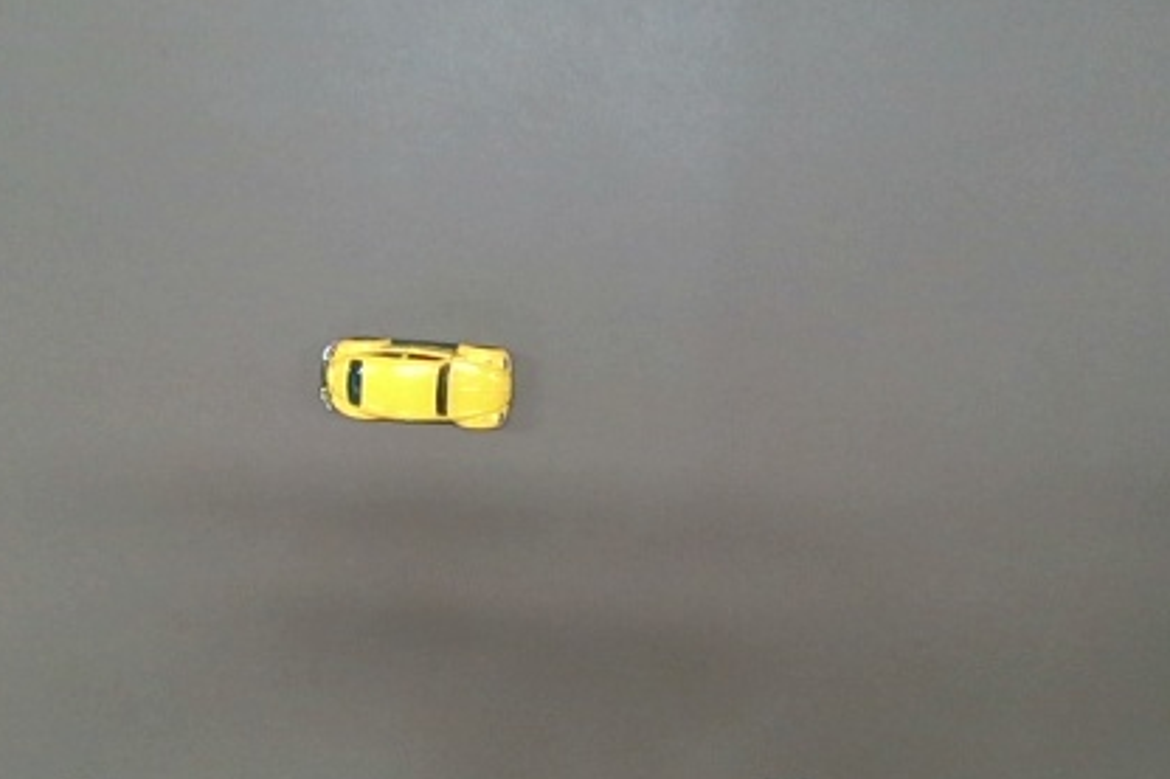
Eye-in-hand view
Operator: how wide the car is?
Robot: Approximately 4.5 centimeters.
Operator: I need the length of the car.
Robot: Approximately 10.8 centimeters.
